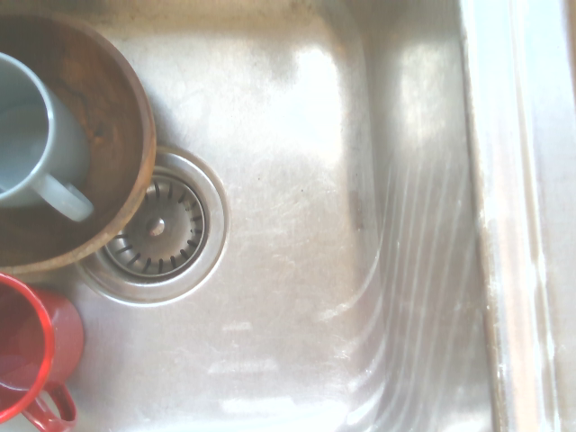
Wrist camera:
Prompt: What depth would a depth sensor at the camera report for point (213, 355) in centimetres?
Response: Approx. 40.6 cm.

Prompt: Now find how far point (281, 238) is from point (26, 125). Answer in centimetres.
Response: Approx. 20.1 cm.

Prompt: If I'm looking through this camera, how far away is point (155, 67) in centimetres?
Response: Approx. 42.0 cm.

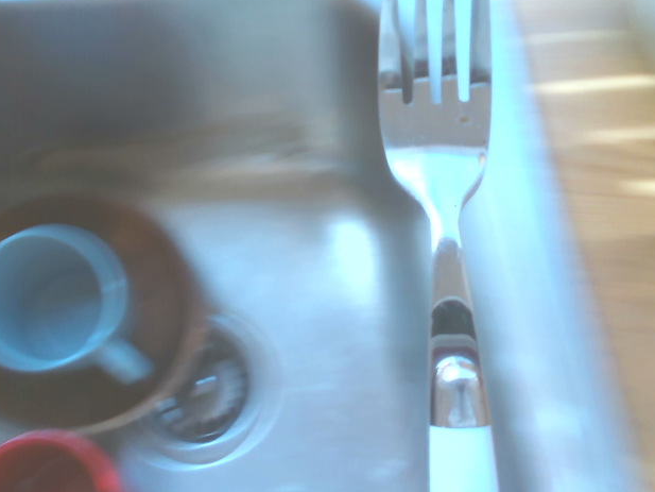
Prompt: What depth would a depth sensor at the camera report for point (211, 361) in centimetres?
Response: Approx. 47.3 cm.

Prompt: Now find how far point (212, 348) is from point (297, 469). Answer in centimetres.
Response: Approx. 10.5 cm.

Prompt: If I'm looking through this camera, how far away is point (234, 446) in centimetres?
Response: Approx. 45.9 cm.

